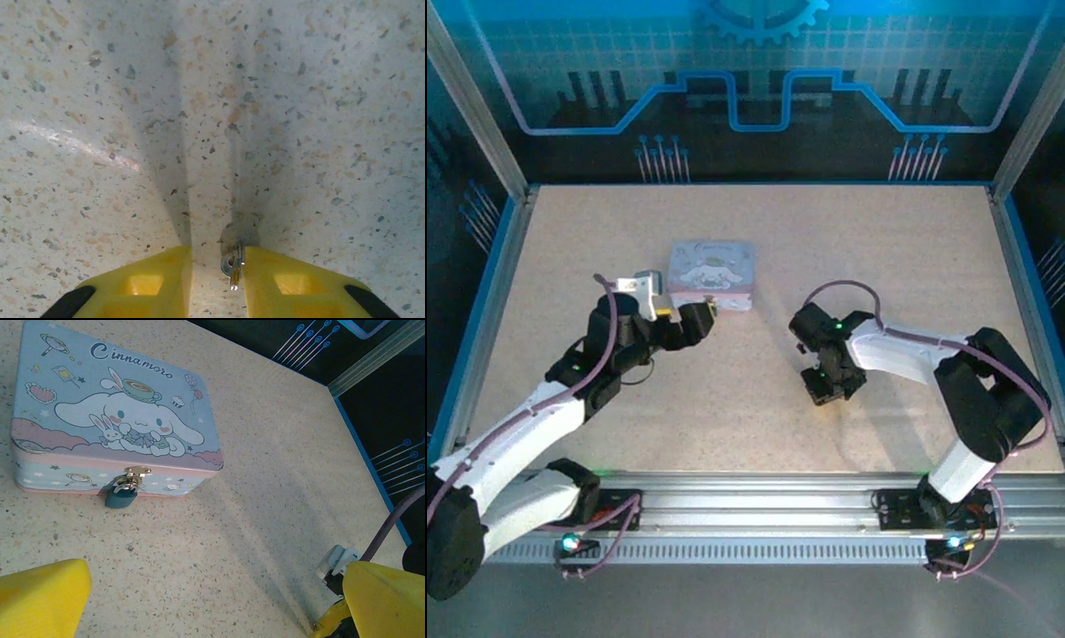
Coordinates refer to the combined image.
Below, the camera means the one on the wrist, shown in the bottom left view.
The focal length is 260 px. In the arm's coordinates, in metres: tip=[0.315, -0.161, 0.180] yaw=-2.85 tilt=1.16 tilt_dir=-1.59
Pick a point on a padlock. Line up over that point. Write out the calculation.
Padlock: at (122, 495)
Spot straight below the gripper: (99, 613)
Gap right in the image ≈ -0.009 m, ignoring height (the point only appears right of the landing spot because of the viewpoint)
Gap up in the image ≈ 0.093 m
Image right, in the arm's axes = (cos(yaw), sin(yaw)) = (cos(-2.85), sin(-2.85)) = (-0.958, -0.287)
Image up, in the arm's axes = (-sin(yaw), cos(yaw)) = (0.287, -0.958)
Move = gap right · image right + gap up · image up = -0.009 · (-0.958, -0.287) + 0.093 · (0.287, -0.958) = (0.035, -0.087) m
New position = tip + move = (0.315, -0.161) + (0.035, -0.087) = (0.350, -0.248) m
Length of the move = √(0.035² + (-0.087)²) = 0.094 m
Lined up to begin with (within 0.02 m)? 0.094 ≥ 0.02, so no
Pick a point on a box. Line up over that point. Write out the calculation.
Box: at (113, 399)
Spot straight below the gripper: (99, 613)
Gap right in the image ≈ -0.045 m, ignoring height (the point only appears right of the landing spot because of the viewpoint)
Gap up in the image ≈ 0.152 m
Image right, in the arm's axes = (cos(yaw), sin(yaw)) = (cos(-2.85), sin(-2.85)) = (-0.958, -0.287)
Image up, in the arm's axes = (-sin(yaw), cos(yaw)) = (0.287, -0.958)
Move = gap right · image right + gap up · image up = -0.045 · (-0.958, -0.287) + 0.152 · (0.287, -0.958) = (0.087, -0.133) m
New position = tip + move = (0.315, -0.161) + (0.087, -0.133) = (0.402, -0.294) m
Length of the move = √(0.087² + (-0.133)²) = 0.159 m
Lined up to begin with (within 0.02 m)? 0.159 ≥ 0.02, so no
